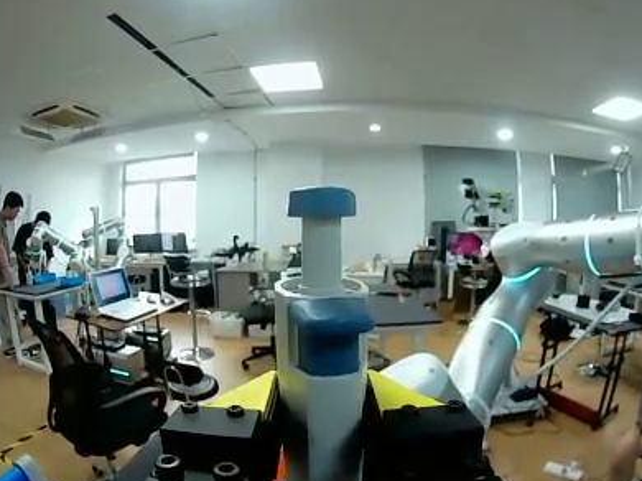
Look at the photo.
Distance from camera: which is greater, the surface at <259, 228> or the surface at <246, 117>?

My answer is the surface at <259, 228>.

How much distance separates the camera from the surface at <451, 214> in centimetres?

Roughly 525 centimeters from the viewpoint.

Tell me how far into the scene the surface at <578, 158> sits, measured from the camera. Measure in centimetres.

494 centimeters, roughly.

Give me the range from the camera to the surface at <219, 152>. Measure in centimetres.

531 centimeters.

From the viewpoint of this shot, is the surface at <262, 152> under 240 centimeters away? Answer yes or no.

no

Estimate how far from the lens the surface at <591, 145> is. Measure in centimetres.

That's 412 centimeters.

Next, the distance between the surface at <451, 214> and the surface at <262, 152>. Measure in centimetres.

Just about 313 centimeters.

